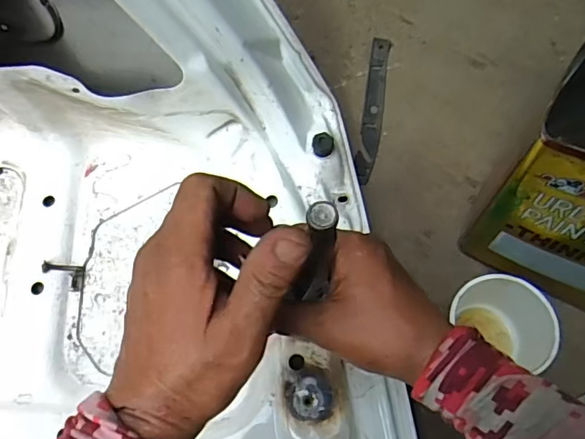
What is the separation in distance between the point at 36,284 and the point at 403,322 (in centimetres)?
42.0

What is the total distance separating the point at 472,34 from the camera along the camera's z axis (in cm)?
72.2

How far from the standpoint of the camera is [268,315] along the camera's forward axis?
23.9cm

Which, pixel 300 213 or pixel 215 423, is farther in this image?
pixel 300 213

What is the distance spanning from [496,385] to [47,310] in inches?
17.95

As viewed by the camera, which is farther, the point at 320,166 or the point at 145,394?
the point at 320,166

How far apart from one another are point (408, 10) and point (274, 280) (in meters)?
0.612

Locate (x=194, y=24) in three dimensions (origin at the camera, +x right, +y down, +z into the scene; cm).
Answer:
(-8.9, -17.6, 47.3)

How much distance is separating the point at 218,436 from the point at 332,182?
0.283 metres

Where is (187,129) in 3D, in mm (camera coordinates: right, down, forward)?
(-115, -99, 572)

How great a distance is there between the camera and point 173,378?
0.239 m

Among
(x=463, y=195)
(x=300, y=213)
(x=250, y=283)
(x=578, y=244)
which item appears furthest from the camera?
(x=463, y=195)

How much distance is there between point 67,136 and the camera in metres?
0.606

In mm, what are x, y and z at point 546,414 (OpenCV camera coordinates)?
(129, 98, 265)

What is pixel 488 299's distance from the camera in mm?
561

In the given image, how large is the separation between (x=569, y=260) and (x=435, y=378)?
0.263 metres

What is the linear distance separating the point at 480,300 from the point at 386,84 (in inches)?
11.78

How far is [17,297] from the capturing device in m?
0.565

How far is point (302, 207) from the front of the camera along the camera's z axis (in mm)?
558

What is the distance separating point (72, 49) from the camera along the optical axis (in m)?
0.580

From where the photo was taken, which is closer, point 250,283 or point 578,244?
point 250,283

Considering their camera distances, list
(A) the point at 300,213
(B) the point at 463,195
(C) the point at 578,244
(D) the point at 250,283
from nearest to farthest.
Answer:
(D) the point at 250,283
(C) the point at 578,244
(A) the point at 300,213
(B) the point at 463,195

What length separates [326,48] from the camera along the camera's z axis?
0.697 metres
